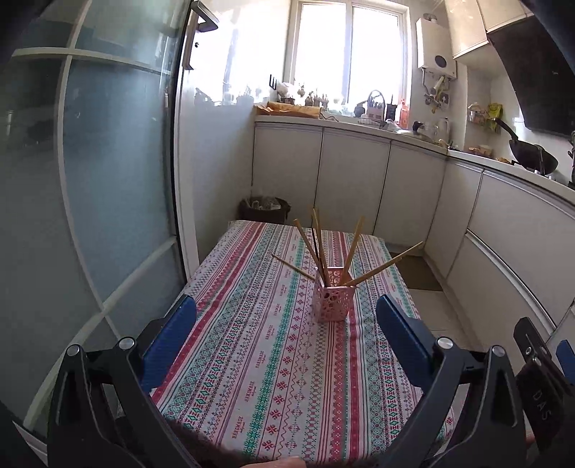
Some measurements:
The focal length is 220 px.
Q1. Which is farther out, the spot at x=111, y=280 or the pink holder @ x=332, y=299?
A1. The farther one is the pink holder @ x=332, y=299.

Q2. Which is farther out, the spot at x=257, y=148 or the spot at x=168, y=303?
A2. The farther one is the spot at x=257, y=148.

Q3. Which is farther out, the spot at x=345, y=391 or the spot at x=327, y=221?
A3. The farther one is the spot at x=327, y=221.

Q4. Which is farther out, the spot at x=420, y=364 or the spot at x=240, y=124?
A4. The farther one is the spot at x=240, y=124.

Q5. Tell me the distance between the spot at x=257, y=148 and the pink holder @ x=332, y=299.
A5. Close to 105.6 centimeters.

